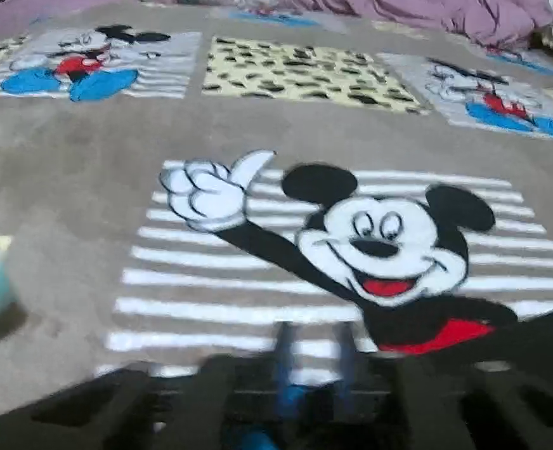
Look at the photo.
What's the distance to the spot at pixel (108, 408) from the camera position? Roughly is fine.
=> 77 mm
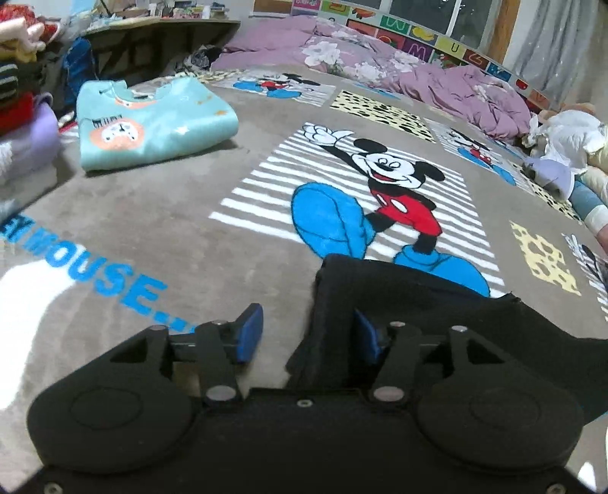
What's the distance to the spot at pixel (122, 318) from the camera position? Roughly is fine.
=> 142 mm
